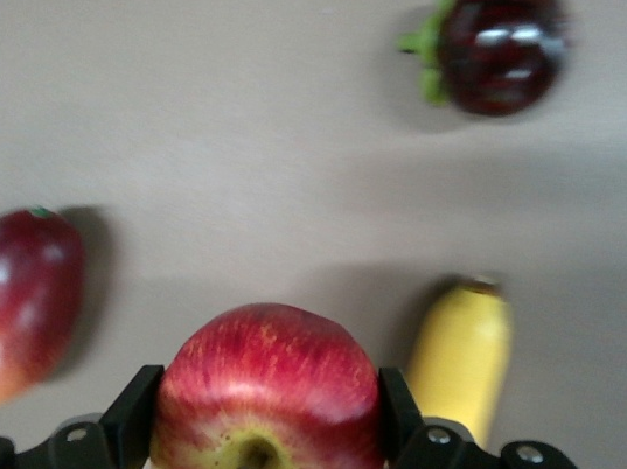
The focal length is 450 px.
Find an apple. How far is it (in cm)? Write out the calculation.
Location: (267, 412)
Opposite edges: (157, 403), (378, 403)
Size in pixels = 378 - 157 = 221 px
True size ~ 6.5 cm
Distance from the camera = focal length * true size / size in pixels = 450 * 6.5 / 221 = 13.2 cm
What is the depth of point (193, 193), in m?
0.255
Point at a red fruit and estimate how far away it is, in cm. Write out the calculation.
Location: (501, 41)
Opposite edges: (439, 41), (565, 41)
Size in pixels = 565 - 439 = 126 px
True size ~ 4.8 cm
Distance from the camera = focal length * true size / size in pixels = 450 * 4.8 / 126 = 17.1 cm
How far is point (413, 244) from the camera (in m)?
0.241
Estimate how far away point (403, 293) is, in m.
0.245
